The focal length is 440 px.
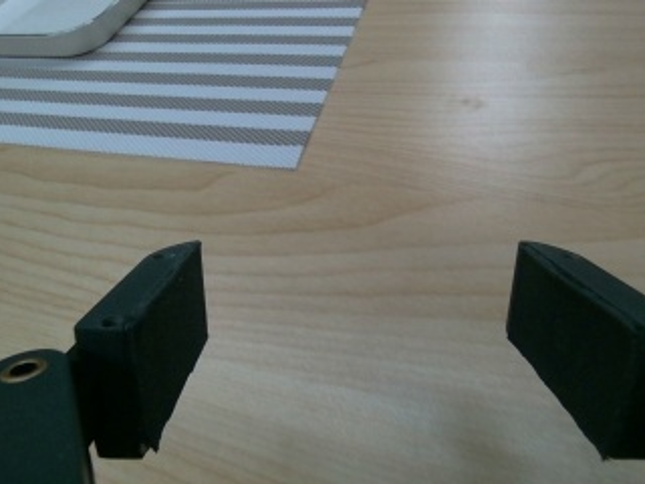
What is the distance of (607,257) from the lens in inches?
5.97

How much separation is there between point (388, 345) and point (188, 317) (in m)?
0.074

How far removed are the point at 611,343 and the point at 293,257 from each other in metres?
0.115

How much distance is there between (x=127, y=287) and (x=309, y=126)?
15.5 centimetres

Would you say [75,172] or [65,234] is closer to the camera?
[65,234]

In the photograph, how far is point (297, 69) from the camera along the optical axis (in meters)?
0.247

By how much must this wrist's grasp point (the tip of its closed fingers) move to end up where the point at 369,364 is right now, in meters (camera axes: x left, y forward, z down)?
(-0.006, 0.027, 0.030)

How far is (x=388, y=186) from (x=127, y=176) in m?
0.124

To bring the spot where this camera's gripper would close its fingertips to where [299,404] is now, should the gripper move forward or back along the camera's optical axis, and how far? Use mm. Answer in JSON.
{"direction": "forward", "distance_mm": 22}

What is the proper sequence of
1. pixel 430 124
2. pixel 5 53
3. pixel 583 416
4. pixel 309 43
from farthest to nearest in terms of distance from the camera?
pixel 5 53 > pixel 309 43 > pixel 430 124 > pixel 583 416

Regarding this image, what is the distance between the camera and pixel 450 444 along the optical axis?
122mm

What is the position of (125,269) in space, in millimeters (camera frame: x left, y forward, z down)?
(79, 175, 11)

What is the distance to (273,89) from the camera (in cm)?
23.7

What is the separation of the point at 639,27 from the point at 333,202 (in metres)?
0.196

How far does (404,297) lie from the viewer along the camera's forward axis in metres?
0.152

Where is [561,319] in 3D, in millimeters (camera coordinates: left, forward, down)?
(-45, 81, 14)

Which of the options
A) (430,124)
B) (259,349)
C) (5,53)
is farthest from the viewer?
(5,53)

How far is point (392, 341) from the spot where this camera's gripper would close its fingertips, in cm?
4.1

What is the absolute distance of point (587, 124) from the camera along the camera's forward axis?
0.632 feet

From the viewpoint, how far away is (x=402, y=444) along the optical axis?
12.4cm

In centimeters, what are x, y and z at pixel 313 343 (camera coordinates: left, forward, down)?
(0.3, 14.5, 3.4)

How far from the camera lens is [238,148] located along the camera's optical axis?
0.211 meters

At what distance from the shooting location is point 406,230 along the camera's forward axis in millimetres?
169

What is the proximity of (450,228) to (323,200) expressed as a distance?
53 millimetres

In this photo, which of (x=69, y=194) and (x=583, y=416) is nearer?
(x=583, y=416)

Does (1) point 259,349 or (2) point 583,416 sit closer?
(2) point 583,416

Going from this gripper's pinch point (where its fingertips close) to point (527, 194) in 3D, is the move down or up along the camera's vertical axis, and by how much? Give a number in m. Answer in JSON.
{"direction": "up", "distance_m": 0.027}
